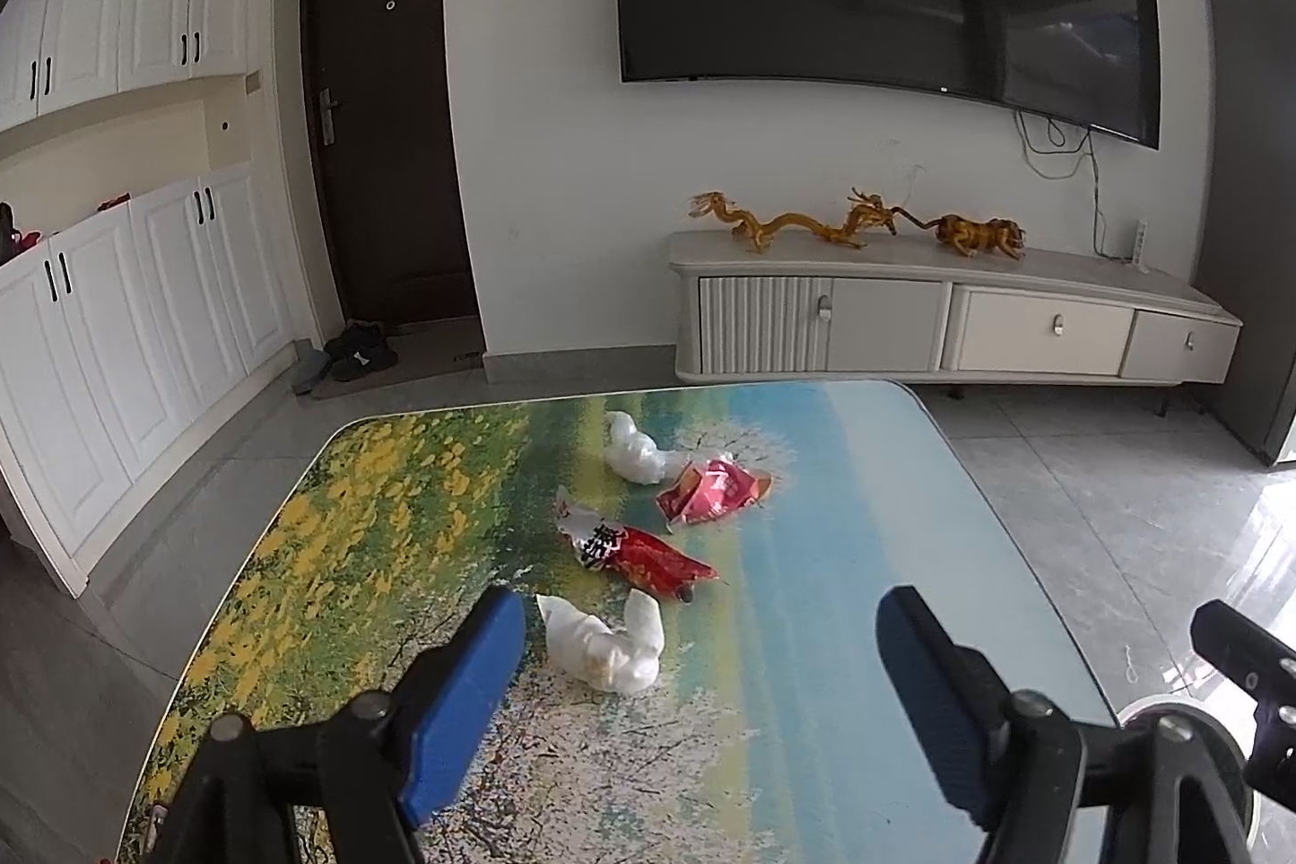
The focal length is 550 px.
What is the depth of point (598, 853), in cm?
18.3
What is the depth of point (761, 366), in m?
1.243
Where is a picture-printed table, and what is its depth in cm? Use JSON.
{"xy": [844, 557], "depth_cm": 32.9}
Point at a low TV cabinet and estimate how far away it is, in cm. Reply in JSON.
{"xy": [952, 324], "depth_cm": 118.5}
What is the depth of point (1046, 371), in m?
1.247
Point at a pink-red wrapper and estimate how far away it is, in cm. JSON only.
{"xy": [714, 490], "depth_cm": 35.1}
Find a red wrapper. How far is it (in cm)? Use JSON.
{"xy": [642, 553], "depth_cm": 31.2}
